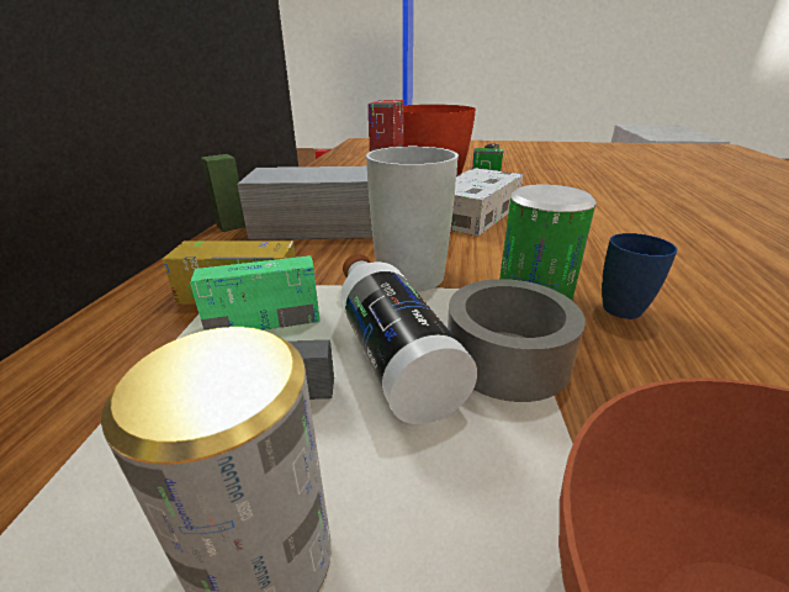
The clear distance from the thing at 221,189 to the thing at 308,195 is 1.6 centimeters.
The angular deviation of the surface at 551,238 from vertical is 0 degrees.
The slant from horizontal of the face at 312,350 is 0 degrees.
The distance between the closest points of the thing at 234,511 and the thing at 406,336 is 6.8 centimeters.
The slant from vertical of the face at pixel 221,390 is 90 degrees.
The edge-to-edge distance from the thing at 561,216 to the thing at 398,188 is 5.6 centimeters.
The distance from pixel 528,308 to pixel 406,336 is 14.0 centimeters.
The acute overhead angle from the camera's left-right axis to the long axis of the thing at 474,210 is 56 degrees.
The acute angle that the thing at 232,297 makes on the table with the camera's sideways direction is 15 degrees.
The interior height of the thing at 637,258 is 6.6 centimeters.
